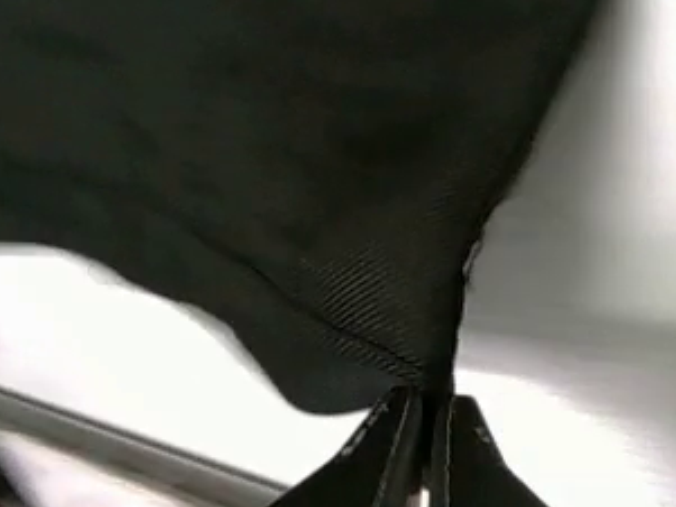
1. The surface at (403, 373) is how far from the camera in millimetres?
205
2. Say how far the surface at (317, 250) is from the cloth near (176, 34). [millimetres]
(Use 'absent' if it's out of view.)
59
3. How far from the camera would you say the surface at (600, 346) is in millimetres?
171
